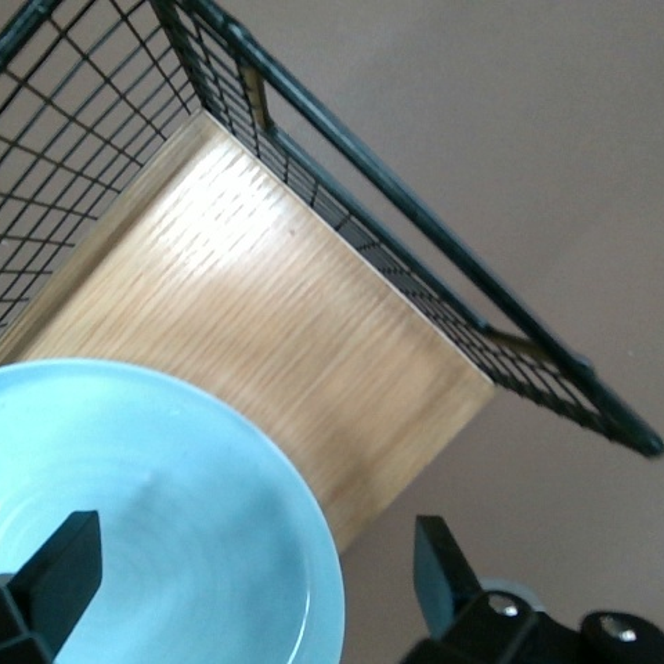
* **fingertip advance needed to reach the plate at (x=116, y=513):** 0.034 m
* **the plate at (x=116, y=513) lateral side vs the fingertips:** left
